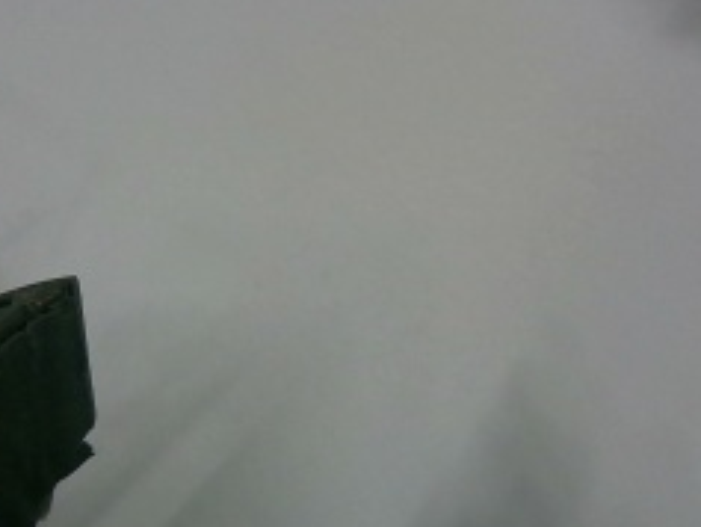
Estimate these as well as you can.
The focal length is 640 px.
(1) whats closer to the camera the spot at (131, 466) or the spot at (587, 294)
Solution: the spot at (131, 466)
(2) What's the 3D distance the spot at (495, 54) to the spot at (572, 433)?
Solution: 15.8 centimetres
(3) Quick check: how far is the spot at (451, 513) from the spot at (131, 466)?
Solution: 6.3 centimetres
